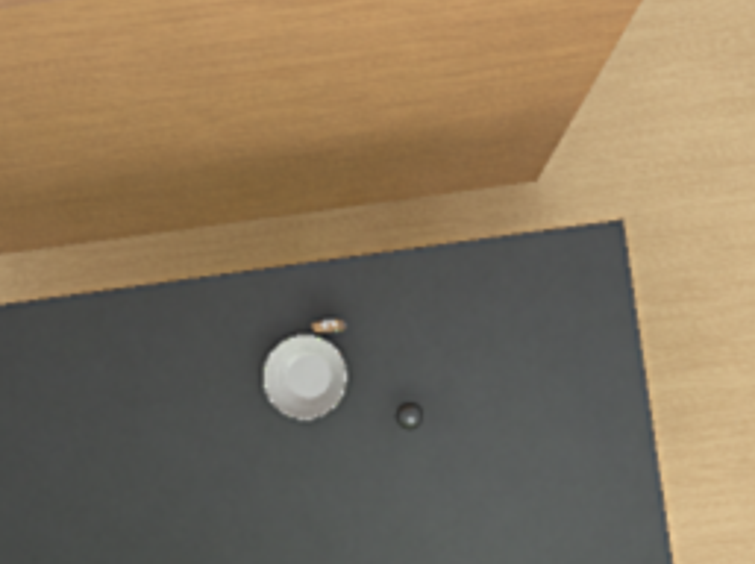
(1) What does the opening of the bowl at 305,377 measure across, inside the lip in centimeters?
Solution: 12.2 cm
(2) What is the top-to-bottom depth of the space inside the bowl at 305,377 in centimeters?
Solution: 3.4 cm
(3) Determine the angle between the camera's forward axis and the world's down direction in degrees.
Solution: 7°
